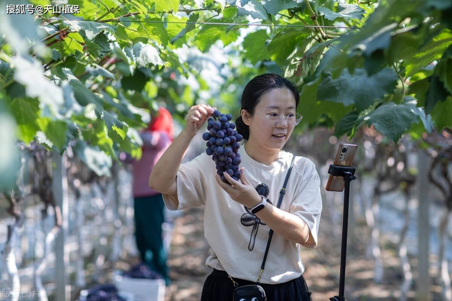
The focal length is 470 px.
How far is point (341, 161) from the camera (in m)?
1.880
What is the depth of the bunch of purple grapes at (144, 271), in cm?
448.4
